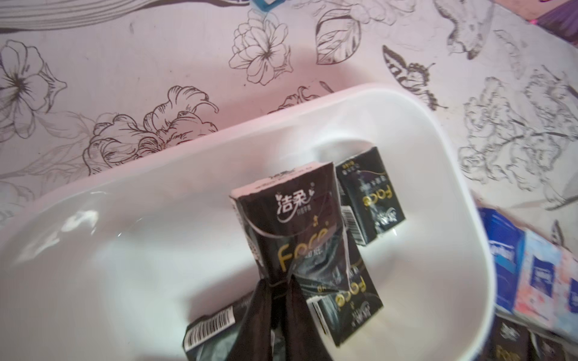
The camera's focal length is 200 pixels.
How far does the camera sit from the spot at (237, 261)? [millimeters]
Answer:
151 mm.
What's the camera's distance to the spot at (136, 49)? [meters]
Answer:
0.152 m.
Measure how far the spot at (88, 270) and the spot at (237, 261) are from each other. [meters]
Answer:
0.094 m.
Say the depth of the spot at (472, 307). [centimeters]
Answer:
13.0 cm.
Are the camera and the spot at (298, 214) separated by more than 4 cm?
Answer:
Yes.
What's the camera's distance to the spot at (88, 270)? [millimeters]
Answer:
130 mm.
